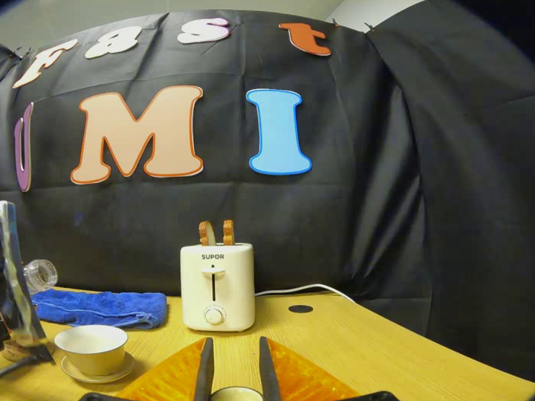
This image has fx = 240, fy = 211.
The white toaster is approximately 123 mm in width.
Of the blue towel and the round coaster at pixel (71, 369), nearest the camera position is the round coaster.
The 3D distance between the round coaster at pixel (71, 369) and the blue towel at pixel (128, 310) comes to 218 mm.
